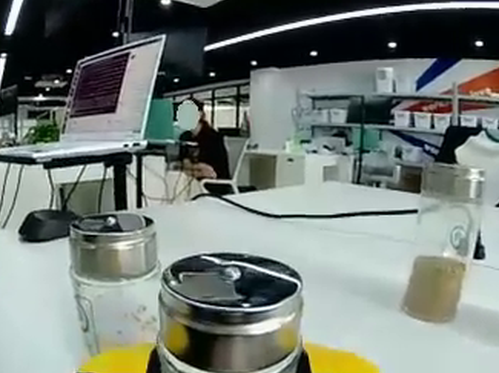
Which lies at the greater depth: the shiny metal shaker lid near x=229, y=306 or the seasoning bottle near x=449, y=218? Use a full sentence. In terms of distance to the camera, between the shiny metal shaker lid near x=229, y=306 and the seasoning bottle near x=449, y=218 the larger belongs to the seasoning bottle.
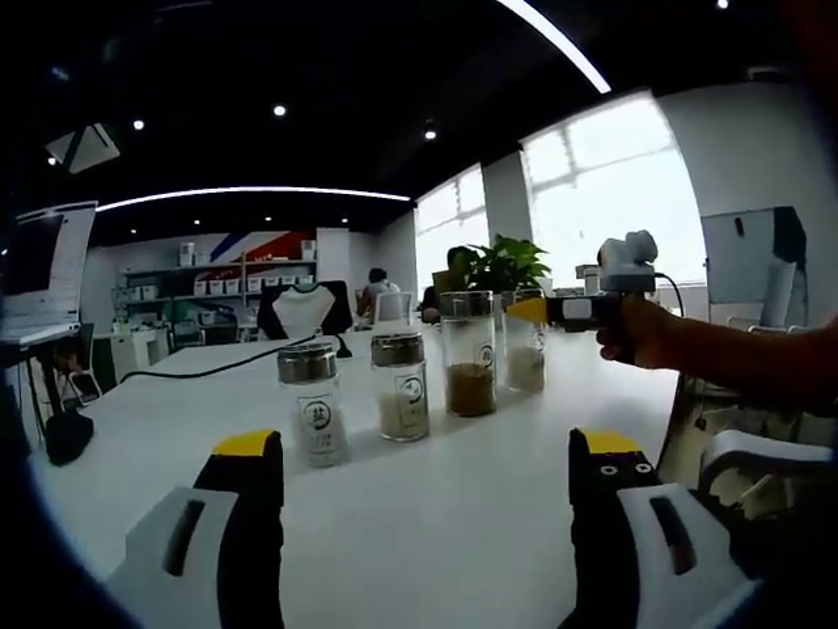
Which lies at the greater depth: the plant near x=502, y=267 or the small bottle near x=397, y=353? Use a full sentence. In terms of distance to the camera, between the plant near x=502, y=267 and the small bottle near x=397, y=353 the larger belongs to the plant.
